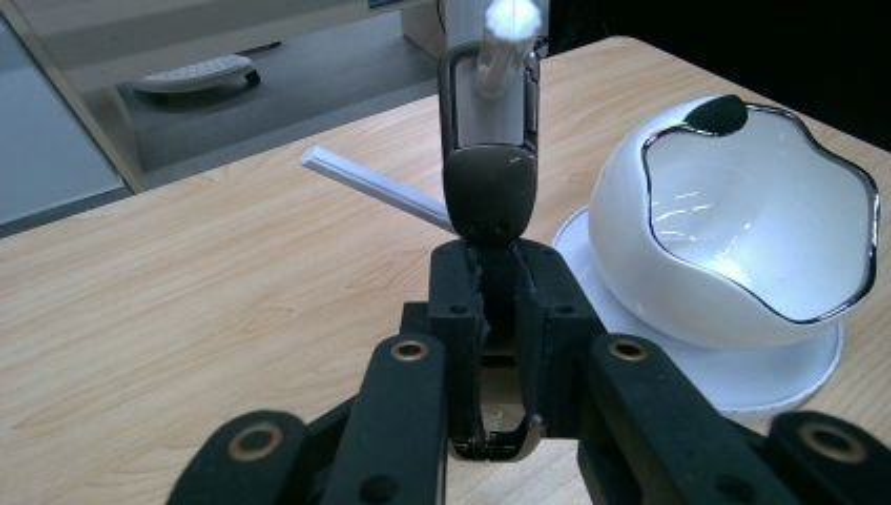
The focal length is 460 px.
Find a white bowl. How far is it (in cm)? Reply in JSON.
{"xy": [734, 219], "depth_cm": 27.6}
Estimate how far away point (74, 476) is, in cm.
23.0
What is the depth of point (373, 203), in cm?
36.2
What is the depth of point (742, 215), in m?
0.274
